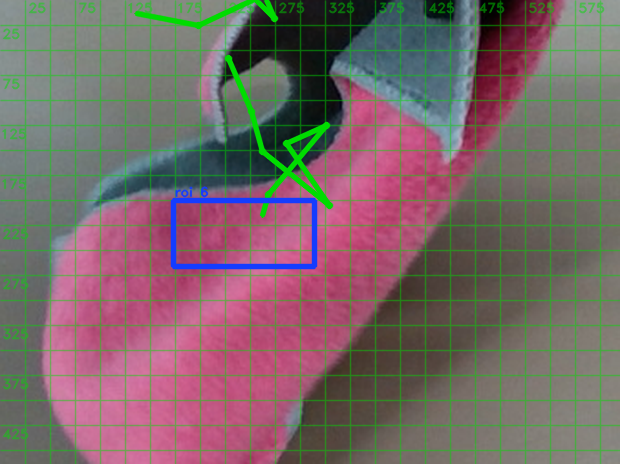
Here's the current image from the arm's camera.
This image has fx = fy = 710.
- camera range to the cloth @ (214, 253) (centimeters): 20.2
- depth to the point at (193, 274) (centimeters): 20.3
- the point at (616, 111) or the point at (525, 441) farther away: point at (616, 111)
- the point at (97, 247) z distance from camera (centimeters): 22.7
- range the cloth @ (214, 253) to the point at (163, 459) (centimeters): 5.7
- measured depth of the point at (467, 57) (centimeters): 13.8
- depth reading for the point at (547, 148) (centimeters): 24.2
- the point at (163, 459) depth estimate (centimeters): 19.8
